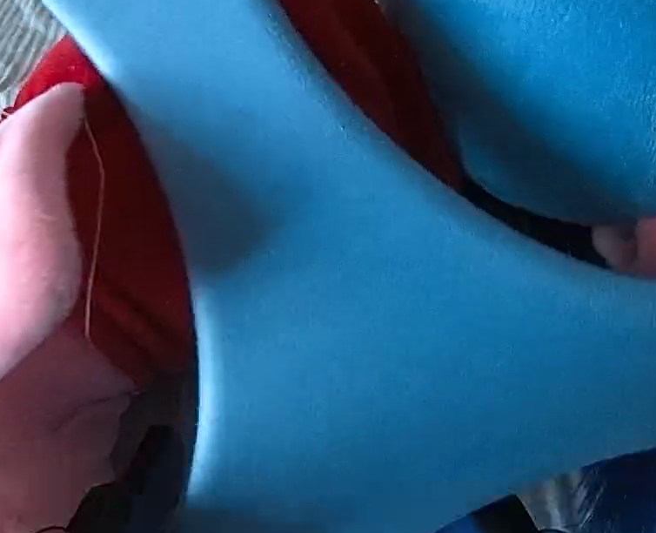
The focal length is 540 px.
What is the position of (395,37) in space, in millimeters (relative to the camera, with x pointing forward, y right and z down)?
(105, 15, -48)

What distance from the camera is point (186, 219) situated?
80 mm

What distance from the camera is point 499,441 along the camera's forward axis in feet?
0.26

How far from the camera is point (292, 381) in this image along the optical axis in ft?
0.26

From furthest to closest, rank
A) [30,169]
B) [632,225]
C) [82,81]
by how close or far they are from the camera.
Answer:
[632,225]
[82,81]
[30,169]

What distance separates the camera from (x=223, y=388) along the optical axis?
3.15 inches

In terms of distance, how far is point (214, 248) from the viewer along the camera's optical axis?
3.14 inches

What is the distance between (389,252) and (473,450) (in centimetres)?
3.5

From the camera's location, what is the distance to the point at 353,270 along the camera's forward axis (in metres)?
0.08

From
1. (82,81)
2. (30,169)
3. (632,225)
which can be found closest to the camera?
(30,169)

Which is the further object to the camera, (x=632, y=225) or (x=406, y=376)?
(x=632, y=225)

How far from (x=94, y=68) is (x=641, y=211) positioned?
11.8 cm

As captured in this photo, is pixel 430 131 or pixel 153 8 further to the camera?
pixel 430 131

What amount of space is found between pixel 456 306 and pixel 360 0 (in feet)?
0.22

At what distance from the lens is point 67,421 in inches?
4.11

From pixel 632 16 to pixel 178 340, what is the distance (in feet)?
0.38

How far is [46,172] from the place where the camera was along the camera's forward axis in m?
0.07

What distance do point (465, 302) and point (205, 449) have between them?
0.154 feet

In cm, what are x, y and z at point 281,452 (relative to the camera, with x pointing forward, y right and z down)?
(8.0, -0.7, 2.9)

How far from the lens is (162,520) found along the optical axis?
0.09 metres

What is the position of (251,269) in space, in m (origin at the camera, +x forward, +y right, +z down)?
(0.079, -0.011, 0.000)

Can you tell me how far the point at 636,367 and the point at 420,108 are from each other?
0.220 feet
